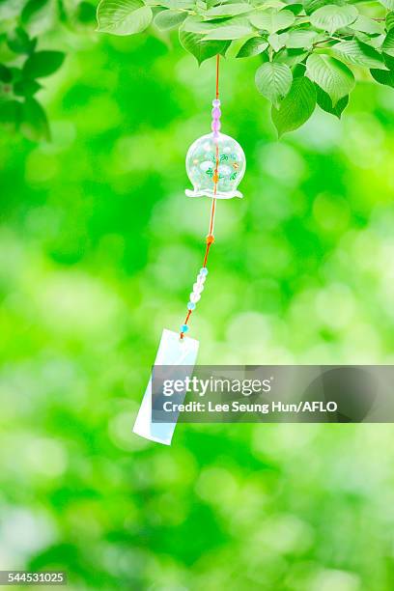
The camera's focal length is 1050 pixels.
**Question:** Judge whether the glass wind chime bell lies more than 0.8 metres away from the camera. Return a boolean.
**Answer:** True

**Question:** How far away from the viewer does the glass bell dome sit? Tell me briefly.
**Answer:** 1.17 metres or so.

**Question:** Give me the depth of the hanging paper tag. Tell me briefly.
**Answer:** Roughly 1.22 metres.

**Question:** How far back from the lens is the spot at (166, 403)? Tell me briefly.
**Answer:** Depth: 1.24 metres.

